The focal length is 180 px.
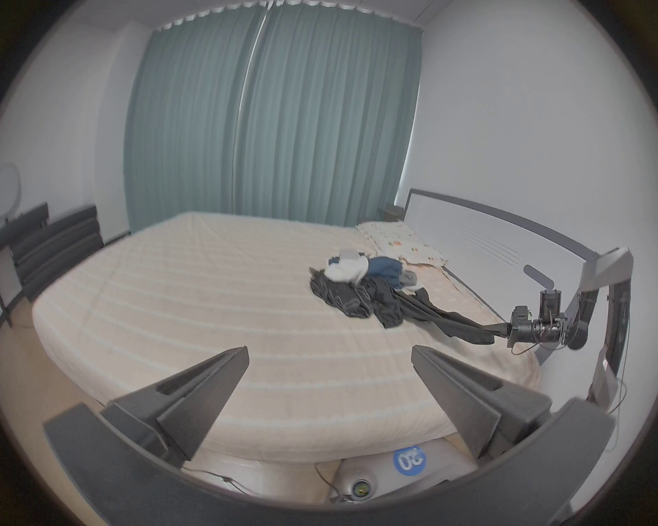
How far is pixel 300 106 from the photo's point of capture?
4.262ft

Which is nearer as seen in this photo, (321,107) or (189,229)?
(189,229)

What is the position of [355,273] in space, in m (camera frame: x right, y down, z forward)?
(0.101, 0.041, 0.640)

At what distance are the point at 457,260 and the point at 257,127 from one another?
6.399ft

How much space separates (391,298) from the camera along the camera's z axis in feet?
1.921

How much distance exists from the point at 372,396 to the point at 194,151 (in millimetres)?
2279

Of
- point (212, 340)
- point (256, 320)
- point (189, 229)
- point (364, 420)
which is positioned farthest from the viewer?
point (189, 229)

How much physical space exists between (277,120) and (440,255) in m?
1.778

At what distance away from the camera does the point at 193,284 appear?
530mm

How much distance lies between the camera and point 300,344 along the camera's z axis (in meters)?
0.418

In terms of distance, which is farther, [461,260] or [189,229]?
[189,229]

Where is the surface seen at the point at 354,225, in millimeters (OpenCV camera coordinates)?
(297, -419, 1945)

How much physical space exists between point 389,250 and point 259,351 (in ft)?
2.775

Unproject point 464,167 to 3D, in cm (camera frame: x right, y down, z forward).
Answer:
(84.2, -58.7, 84.9)

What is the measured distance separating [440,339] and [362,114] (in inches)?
74.27

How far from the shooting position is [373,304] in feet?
1.914

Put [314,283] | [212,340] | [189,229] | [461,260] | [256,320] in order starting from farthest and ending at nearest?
[189,229] → [461,260] → [314,283] → [256,320] → [212,340]

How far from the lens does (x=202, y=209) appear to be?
162.6cm

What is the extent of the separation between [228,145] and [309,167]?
0.836m

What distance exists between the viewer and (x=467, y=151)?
2.635ft

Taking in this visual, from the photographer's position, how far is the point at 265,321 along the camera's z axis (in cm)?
46.4

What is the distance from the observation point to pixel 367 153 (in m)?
1.571

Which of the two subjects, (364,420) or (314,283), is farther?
(314,283)
